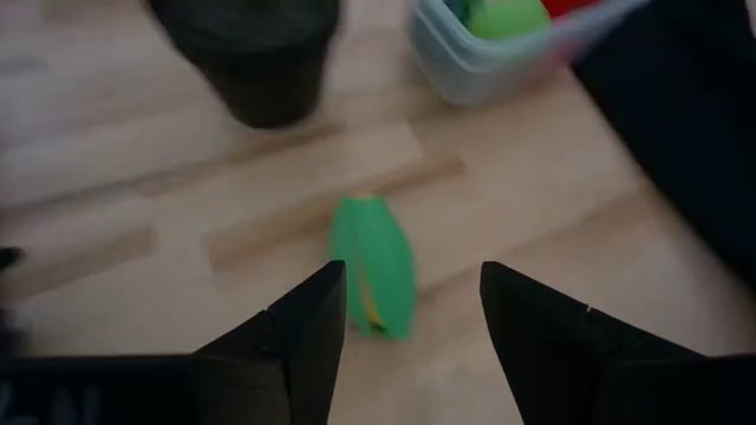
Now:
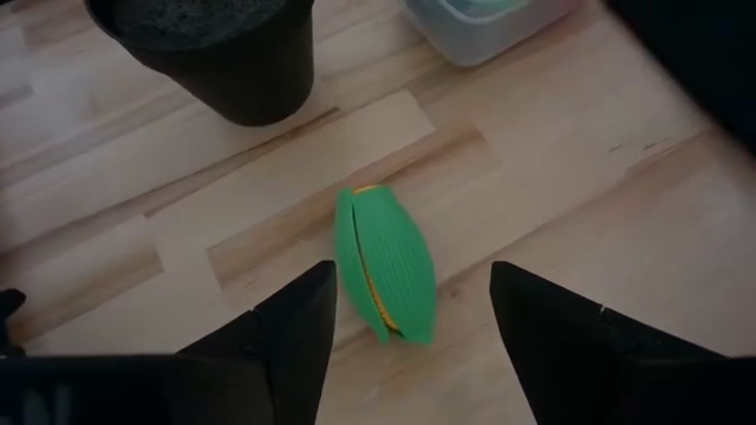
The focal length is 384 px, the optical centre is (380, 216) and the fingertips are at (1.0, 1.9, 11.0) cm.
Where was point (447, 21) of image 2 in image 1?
[449, 67]
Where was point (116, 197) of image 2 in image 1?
[116, 175]
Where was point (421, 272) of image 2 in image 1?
[406, 277]
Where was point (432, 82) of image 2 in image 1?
[427, 116]
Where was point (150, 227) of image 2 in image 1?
[150, 207]
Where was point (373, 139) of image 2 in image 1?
[370, 157]
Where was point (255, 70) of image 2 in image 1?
[278, 78]
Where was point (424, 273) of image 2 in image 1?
[409, 279]
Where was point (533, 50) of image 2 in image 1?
[515, 103]
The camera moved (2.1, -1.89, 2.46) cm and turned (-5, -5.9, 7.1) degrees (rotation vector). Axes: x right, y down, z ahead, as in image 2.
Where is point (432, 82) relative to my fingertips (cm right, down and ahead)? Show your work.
Match in image 1: (427, 116)
Lens distortion: small
Corrected for the turn = (427, 116) rotated by (5, 5.9, -7.1) degrees = (454, 69)
Parallax in x = 454 − 432 = 22 px
Pixels from centre = 454 − 380 = 74 px
Depth = (focal length × move right − pixels from centre × move ahead) / parallax = (384 × 2.1 − 74 × 2.46) / 22 = (806.4 − 182.04) / 22 = 624.36 / 22 = 28.4 cm
Right of the camera = (x − centre x) × depth / focal length = (432 − 380) × 28.4 / 384 = 3.8 cm
Down from the camera = (y − centre y) × depth / focal length = (82 − 216) × 28.4 / 384 = -9.9 cm
From the fingertips = (right, down, depth) − fingertips = (3.8, -9.9, 28.4) − (1.0, 1.9, 11.0) = (2.8, -11.8, 17.4) cm
Between the fingers? no
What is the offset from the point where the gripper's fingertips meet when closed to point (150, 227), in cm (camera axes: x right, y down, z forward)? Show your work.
Match in image 1: (150, 207)
Lens distortion: small
Corrected for the turn = (150, 207) rotated by (5, 5.9, -7.1) degrees = (199, 200)
Parallax in x = 199 − 150 = 49 px
Pixels from centre = 199 − 380 = -181 px
Depth = (focal length × move right − pixels from centre × move ahead) / parallax = (384 × 2.1 − (-181) × 2.46) / 49 = (806.4 − (-445.26)) / 49 = 1251.66 / 49 = 25.5 cm
Right of the camera ≈ -15.5 cm
Down from the camera ≈ 0.7 cm
From the fingertips = (right, down, depth) − fingertips = (-15.5, 0.7, 25.5) − (1.0, 1.9, 11.0) = (-16.5, -1.2, 14.5) cm
Between the fingers? no
